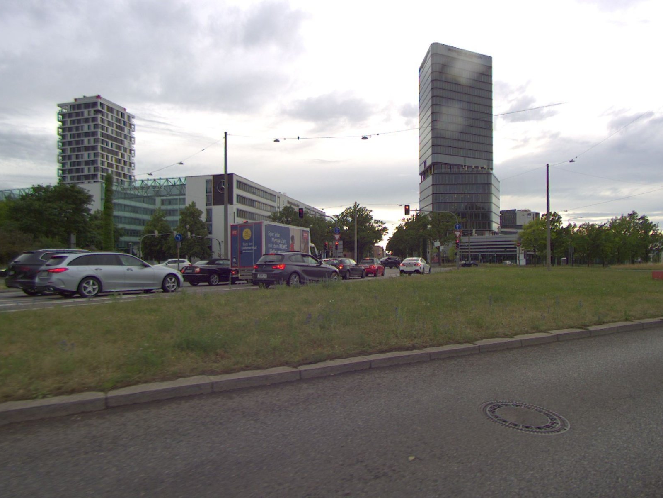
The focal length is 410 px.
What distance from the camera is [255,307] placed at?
7.88 m

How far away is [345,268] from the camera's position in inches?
1067

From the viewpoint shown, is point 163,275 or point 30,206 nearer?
point 163,275

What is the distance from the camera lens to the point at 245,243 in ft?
64.4

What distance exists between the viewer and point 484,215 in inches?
1589

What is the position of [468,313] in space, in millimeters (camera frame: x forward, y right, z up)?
(7899, 2617, -1185)

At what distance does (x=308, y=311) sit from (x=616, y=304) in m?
8.06

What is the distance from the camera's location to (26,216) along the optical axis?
53.6 m

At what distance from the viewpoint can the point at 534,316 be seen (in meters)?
8.11

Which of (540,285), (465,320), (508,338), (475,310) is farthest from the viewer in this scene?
(540,285)

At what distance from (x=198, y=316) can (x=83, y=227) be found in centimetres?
6198

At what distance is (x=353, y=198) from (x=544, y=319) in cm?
7091

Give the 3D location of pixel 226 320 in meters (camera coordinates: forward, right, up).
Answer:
(6.66, -1.74, -1.13)

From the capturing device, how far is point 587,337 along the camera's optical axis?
7116mm

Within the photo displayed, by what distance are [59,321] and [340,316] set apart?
177 inches

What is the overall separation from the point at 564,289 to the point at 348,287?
6925 millimetres

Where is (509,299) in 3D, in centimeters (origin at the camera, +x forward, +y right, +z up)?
(1015, 435, -120)

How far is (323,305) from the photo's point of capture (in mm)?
8133

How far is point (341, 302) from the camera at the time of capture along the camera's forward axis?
344 inches

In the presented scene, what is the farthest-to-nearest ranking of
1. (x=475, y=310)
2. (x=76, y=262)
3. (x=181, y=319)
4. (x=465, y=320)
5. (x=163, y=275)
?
(x=163, y=275)
(x=76, y=262)
(x=475, y=310)
(x=465, y=320)
(x=181, y=319)

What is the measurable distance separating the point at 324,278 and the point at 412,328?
6696 mm

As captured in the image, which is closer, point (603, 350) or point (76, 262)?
point (603, 350)

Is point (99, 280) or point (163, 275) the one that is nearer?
point (99, 280)
